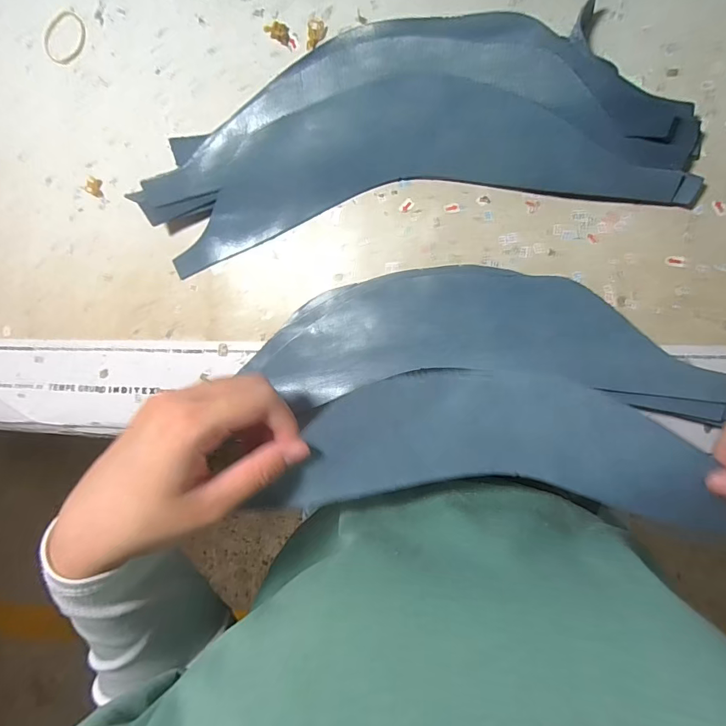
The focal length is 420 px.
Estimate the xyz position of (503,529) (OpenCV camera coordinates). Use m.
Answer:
(0.077, 0.090, 0.230)

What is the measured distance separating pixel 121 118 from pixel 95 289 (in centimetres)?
13.5

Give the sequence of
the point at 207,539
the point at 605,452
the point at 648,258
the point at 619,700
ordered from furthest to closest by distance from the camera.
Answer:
1. the point at 207,539
2. the point at 648,258
3. the point at 605,452
4. the point at 619,700

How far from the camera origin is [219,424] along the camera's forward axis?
21.2cm

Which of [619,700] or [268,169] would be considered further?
[268,169]

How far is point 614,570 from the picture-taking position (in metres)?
0.191

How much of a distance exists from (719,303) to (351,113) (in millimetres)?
262

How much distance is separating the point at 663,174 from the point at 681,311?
0.085 m

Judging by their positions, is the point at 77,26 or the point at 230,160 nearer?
the point at 230,160

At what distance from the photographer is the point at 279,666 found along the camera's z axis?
0.166m

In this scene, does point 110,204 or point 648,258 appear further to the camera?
point 110,204

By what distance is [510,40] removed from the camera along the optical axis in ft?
0.794

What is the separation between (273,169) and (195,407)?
174 mm

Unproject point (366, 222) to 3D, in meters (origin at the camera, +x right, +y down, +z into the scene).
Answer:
(0.003, -0.099, 0.296)

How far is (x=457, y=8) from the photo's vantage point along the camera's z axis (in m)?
0.286

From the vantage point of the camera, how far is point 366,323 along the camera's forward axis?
0.281 m

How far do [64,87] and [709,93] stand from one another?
18.47 inches

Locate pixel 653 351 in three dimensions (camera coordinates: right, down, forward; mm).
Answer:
(175, -7, 246)

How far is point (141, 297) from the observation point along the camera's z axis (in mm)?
329

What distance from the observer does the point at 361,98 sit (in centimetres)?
26.6

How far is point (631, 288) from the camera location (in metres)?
0.264

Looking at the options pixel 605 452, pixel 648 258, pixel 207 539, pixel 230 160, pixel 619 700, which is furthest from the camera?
pixel 207 539

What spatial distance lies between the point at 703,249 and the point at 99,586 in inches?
15.16
